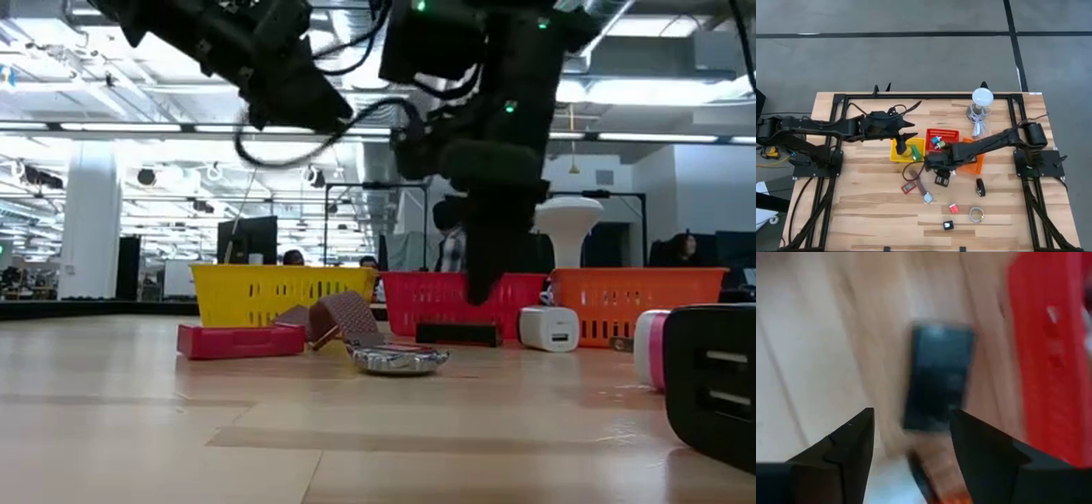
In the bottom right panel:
Operator: Whether the red basket at [1049, 357] is to the gripper's right.
Robot: Yep.
Operator: Where along the depth axis is the red basket at [1049, 357], counting from the camera, in cm? Tell me briefly.
Robot: Approximately 10.5 centimetres.
Operator: How far is the red basket at [1049, 357] displaced vertically from the end effector's aim, in the end effector frame, in cm? Tell me briefly.
Robot: Just 2.8 centimetres up.
